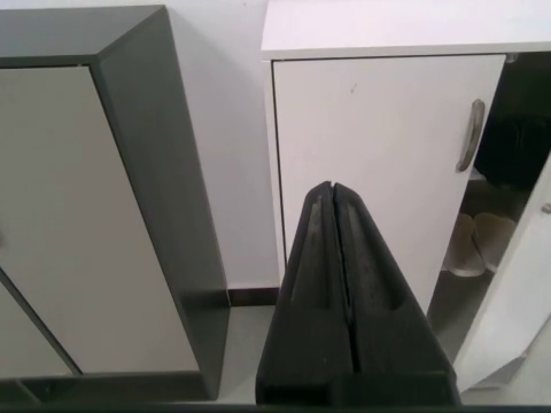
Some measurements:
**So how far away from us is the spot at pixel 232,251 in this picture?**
903 mm

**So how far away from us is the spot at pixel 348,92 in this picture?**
387 mm

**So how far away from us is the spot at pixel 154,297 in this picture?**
597 mm

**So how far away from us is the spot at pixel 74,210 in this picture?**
494 mm

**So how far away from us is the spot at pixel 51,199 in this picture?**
486 mm

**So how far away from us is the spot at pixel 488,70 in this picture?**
371 mm

